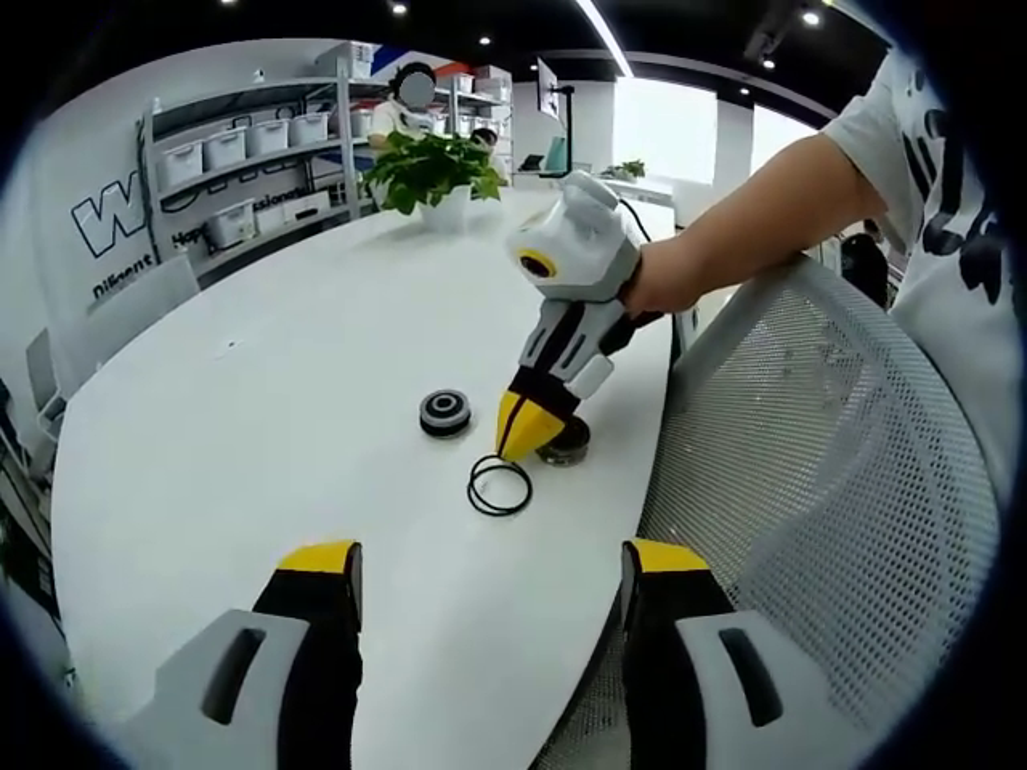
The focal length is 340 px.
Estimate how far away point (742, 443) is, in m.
0.204
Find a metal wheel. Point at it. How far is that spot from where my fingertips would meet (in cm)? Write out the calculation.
Where the fingertips would meet: at (518, 550), depth: about 11.6 cm
Metal wheel: at (445, 411), depth: about 26.8 cm
Ahead = object depth - fingertip depth = 26.8 - 11.6 = 15.2 cm
Right of the fingertips: about -5.4 cm
Down from the fingertips: about -4.2 cm
Straight-line distance = sqrt(ahead^2 + right^2 + down^2) = sqrt(15.2^2 + (-5.4)^2 + (-4.2)^2) = 16.7 cm
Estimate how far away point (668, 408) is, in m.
0.322
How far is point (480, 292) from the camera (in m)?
0.497
